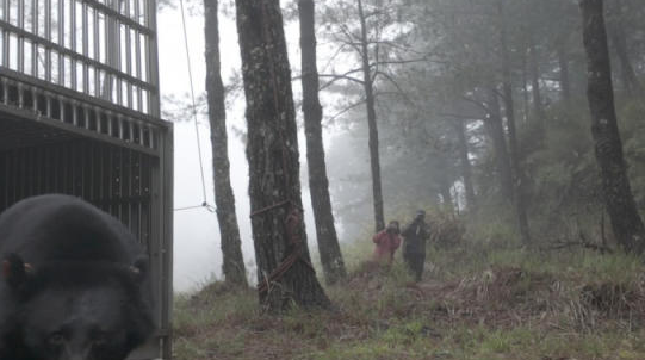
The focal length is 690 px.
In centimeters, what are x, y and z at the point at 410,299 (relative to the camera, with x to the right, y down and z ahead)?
(103, 140, 791)

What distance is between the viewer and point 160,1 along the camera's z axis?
629 inches

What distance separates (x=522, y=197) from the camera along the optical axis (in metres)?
19.8

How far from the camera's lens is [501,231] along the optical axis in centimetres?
1951

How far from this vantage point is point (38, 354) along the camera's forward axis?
3511mm

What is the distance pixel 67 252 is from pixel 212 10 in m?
9.57

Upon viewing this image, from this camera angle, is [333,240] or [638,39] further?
[638,39]

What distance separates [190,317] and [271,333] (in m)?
2.12

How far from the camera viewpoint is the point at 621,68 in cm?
2076

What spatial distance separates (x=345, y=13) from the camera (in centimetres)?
1645

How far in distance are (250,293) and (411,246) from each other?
425 cm

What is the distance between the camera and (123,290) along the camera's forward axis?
373cm

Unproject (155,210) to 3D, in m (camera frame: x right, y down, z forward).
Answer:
(-1.32, 0.25, 5.55)

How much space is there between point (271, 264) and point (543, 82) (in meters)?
22.7

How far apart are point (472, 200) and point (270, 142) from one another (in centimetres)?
1927

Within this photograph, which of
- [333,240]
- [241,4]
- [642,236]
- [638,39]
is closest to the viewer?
[241,4]

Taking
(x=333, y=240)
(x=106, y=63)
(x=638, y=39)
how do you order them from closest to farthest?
(x=106, y=63)
(x=333, y=240)
(x=638, y=39)

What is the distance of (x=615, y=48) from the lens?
64.3 feet

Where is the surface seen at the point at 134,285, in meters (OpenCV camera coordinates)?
(-1.03, 0.58, 3.80)

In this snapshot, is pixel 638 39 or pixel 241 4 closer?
pixel 241 4

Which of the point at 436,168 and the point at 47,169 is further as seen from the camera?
the point at 436,168

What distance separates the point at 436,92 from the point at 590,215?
4.99m

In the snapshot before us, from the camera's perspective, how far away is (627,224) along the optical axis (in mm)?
9604
